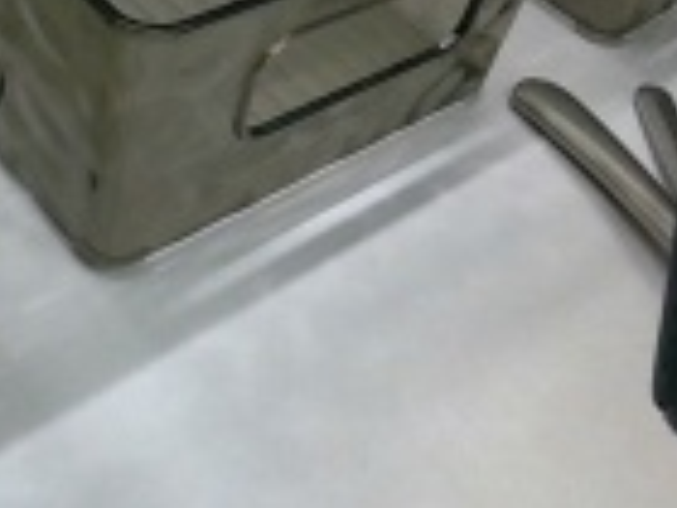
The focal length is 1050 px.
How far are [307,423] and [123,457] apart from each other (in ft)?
0.139

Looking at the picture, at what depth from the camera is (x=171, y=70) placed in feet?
0.685

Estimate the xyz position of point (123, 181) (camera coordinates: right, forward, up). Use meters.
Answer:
(-0.048, 0.228, 0.016)

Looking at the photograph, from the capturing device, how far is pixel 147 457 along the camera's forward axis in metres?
0.223

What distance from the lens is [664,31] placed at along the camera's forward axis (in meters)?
0.385

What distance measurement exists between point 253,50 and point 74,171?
0.164 ft

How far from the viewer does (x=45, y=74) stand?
0.225 m

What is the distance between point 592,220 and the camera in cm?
30.9

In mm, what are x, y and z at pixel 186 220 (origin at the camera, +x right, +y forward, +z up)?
(-38, 258, 8)

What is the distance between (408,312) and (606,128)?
0.101 meters

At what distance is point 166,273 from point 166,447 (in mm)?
48

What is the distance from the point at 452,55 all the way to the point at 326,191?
0.053 metres

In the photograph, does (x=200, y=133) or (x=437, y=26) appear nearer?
(x=200, y=133)

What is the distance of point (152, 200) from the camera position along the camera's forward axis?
0.240m

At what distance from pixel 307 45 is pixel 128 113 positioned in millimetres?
119

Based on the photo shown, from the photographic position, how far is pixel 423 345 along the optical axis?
263 millimetres

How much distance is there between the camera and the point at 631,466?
25.6 cm

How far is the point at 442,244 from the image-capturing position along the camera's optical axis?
0.945ft

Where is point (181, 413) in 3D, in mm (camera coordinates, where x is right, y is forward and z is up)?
(-35, 232, -35)
